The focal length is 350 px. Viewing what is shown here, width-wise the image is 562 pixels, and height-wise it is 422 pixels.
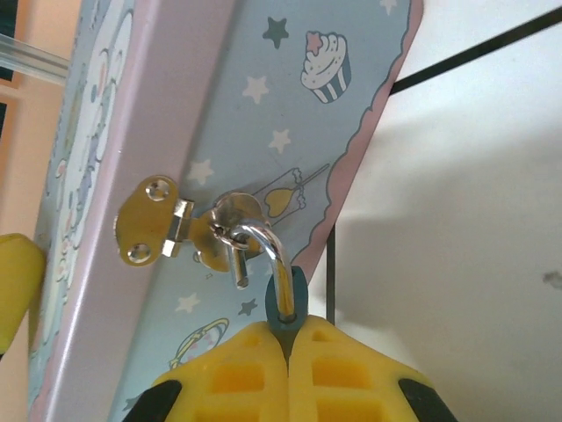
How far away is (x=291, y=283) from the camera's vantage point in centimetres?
8.7

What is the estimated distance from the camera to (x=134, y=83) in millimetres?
69

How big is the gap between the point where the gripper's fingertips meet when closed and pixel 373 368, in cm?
3.1

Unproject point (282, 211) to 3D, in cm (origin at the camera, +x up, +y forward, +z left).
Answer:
(0.1, 10.4, 0.0)

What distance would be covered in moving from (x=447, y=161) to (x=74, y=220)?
10.6cm

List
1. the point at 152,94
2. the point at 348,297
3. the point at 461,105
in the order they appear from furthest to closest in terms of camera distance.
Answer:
the point at 348,297 → the point at 461,105 → the point at 152,94

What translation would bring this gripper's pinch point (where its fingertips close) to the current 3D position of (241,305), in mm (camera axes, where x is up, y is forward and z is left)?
(5, 18, 15)

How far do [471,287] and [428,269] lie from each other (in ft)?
0.039

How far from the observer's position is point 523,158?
7.9 cm

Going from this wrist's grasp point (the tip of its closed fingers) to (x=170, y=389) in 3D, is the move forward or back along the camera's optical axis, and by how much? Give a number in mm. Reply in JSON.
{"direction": "back", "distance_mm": 32}

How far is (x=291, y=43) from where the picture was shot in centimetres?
8.3

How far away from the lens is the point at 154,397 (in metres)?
0.058

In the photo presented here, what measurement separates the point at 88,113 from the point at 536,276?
126 mm

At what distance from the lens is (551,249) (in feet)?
0.240

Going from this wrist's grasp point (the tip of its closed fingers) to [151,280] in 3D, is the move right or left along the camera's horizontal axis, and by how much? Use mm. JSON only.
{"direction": "left", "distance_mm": 35}

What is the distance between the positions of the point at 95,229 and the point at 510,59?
107 millimetres

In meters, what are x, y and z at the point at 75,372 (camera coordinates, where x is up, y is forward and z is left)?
(-0.040, 0.087, 0.052)

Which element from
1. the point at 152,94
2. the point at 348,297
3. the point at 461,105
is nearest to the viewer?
the point at 152,94

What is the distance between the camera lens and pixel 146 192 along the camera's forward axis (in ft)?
0.257

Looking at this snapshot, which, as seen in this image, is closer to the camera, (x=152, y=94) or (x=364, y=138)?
(x=152, y=94)

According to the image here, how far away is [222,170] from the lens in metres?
0.087

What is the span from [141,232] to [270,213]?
0.120 feet

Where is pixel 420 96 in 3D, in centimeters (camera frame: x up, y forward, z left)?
(3.5, 10.2, -4.1)

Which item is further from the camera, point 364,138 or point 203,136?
point 364,138

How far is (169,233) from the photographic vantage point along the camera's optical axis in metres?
0.085

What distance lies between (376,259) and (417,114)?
4.5cm

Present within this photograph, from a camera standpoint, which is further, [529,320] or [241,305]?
[241,305]
